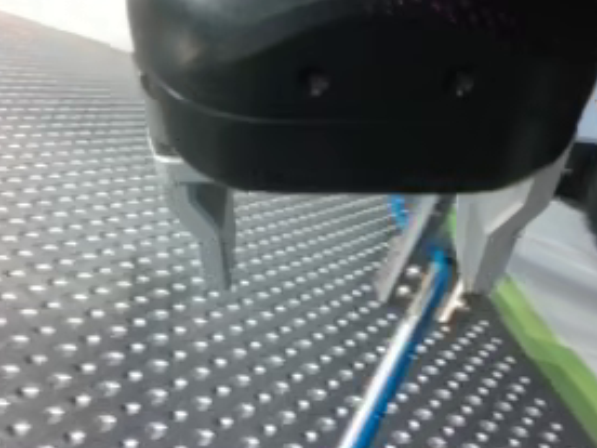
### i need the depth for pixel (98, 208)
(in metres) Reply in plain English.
In this image, the depth of pixel (98, 208) is roughly 0.409 m.

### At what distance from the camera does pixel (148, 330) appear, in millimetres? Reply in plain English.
Looking through the camera, pixel (148, 330) is about 318 mm away.

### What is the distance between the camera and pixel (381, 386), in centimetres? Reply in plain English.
Pixel (381, 386) has a depth from the camera of 21.3 cm.

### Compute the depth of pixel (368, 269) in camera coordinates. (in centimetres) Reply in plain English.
From where the picture was taken, pixel (368, 269) is about 47.1 cm away.

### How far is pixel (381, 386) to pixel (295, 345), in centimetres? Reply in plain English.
The actual distance between pixel (381, 386) and pixel (295, 345) is close to 14.2 cm.

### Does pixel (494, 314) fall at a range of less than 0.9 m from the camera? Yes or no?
yes

